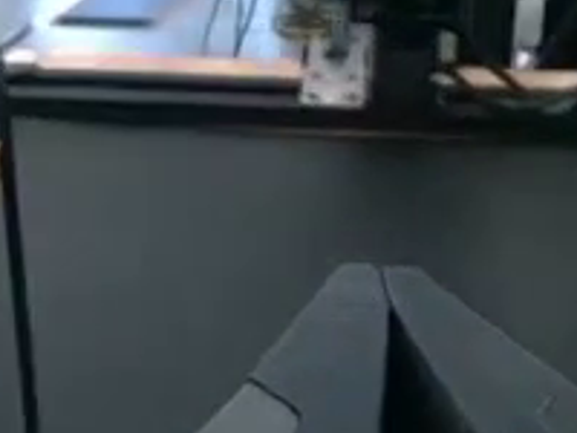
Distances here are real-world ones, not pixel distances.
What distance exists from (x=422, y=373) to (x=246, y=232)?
1.672 feet

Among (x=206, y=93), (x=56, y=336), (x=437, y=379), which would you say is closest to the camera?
(x=437, y=379)

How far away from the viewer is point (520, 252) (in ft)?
1.865

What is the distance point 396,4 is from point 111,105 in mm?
243

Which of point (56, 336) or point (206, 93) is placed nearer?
point (56, 336)

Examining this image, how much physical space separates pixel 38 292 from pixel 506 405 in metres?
0.480

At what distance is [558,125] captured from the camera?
72.8 centimetres

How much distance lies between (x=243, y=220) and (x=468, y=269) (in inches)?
5.76

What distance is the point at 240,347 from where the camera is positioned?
1.574 ft

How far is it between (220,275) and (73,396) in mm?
127

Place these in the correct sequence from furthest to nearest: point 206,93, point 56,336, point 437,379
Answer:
point 206,93
point 56,336
point 437,379

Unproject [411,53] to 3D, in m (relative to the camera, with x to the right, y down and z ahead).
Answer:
(0.096, -0.129, 0.735)

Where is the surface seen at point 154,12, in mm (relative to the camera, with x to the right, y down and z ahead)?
(-597, -902, 4095)

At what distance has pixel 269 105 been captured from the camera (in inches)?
29.46

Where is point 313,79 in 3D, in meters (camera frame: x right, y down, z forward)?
(0.020, -0.115, 0.777)

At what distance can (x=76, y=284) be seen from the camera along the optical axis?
0.531m

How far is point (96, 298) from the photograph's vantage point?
0.519 m

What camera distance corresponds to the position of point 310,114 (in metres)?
0.742

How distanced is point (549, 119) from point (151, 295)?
367mm

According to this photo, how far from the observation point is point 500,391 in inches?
2.96

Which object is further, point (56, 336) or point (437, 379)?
point (56, 336)

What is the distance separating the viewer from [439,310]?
93 mm
